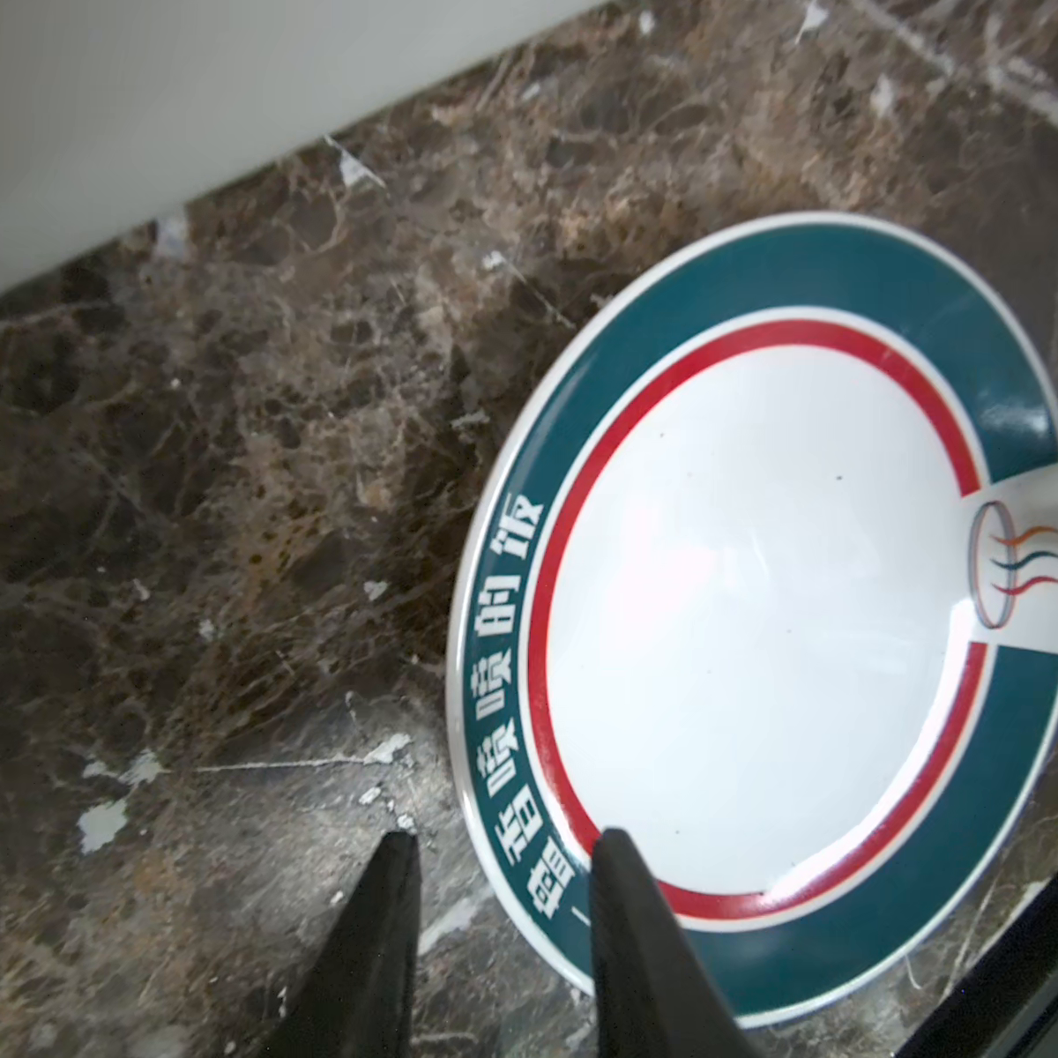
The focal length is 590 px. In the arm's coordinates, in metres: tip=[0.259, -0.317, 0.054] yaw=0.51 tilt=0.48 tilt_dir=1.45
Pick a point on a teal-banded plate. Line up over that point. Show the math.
Teal-banded plate: at (767, 600)
Going straight down, the gripper lands at: (464, 797)
Gap right in the picture: about 0.081 m
Gap up in the picture: about 0.029 m
Picture right, in the arm's axes = (cos(yaw), sin(yaw)) = (cos(0.51), sin(0.51)) = (0.873, 0.488)
Picture up, in the arm's axes = (-sin(yaw), cos(yaw)) = (-0.488, 0.873)
Move = gap right * picture right + gap up * picture up = 0.081 * (0.873, 0.488) + 0.029 * (-0.488, 0.873) = (0.057, 0.065) m
New position = tip + move = (0.259, -0.317) + (0.057, 0.065) = (0.316, -0.252) m
Distance to move = sqrt(0.057^2 + 0.065^2) = 0.086 m
Already lined up (within 0.02 m)? 0.086 >= 0.02, so no
